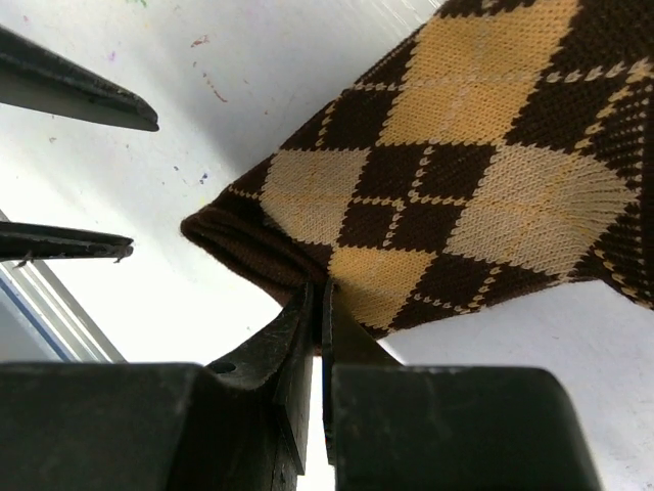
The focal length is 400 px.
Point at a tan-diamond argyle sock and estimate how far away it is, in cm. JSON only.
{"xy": [477, 176], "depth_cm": 10.6}
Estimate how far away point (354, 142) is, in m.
0.12
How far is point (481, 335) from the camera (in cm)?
13.5
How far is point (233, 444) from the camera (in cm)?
4.7
